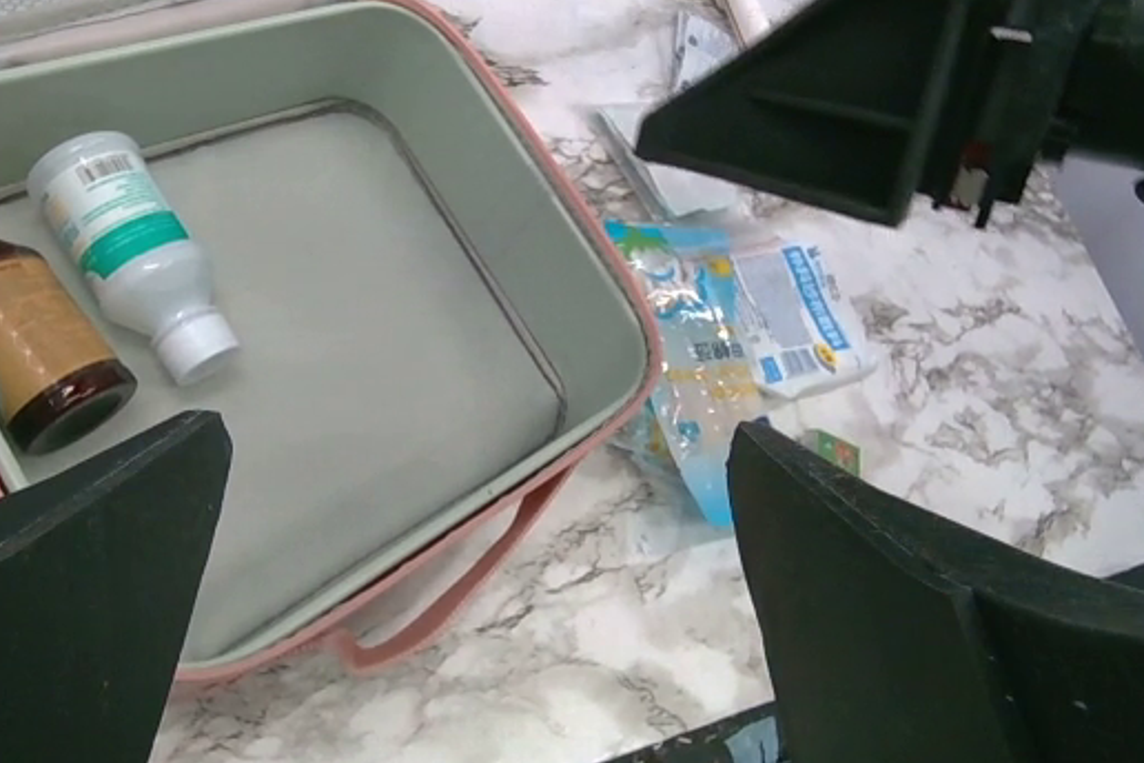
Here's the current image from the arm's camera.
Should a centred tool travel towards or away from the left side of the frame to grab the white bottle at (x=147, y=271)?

towards

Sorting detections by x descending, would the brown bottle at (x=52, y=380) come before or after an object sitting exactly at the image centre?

after

